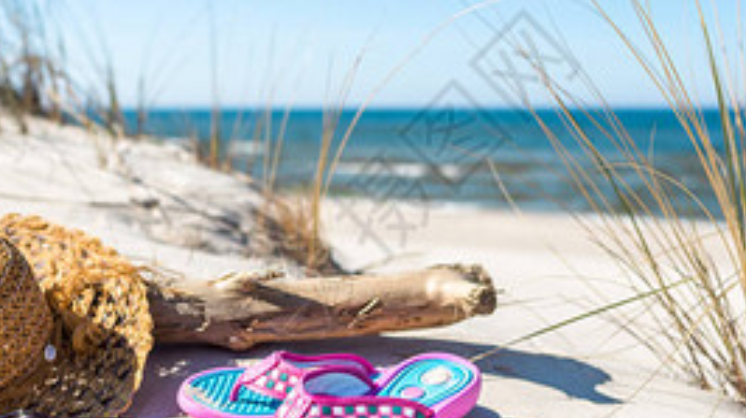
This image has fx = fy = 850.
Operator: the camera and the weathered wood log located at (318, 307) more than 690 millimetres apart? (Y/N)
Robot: Y
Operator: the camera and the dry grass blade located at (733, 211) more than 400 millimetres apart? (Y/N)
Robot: Y
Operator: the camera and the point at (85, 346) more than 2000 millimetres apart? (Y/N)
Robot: N
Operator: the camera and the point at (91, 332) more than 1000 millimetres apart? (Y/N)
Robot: N
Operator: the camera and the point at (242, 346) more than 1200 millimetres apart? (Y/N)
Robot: N
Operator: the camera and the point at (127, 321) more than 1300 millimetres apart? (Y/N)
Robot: N
